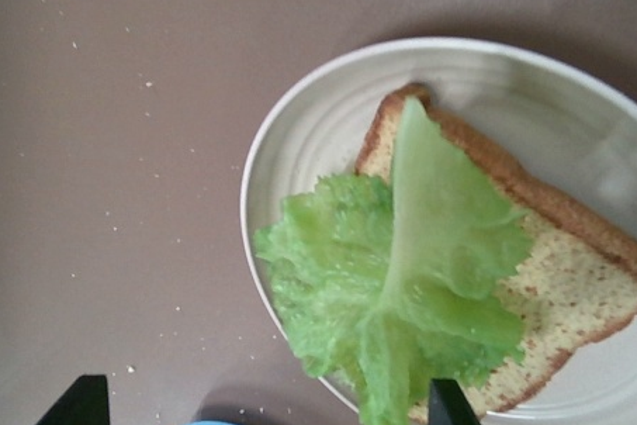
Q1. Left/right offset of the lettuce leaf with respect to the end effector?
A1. 4.0 centimeters to the right

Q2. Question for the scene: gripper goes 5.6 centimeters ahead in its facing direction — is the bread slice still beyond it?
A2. no

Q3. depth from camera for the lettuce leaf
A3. approximately 17.5 centimeters

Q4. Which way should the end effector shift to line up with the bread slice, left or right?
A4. right

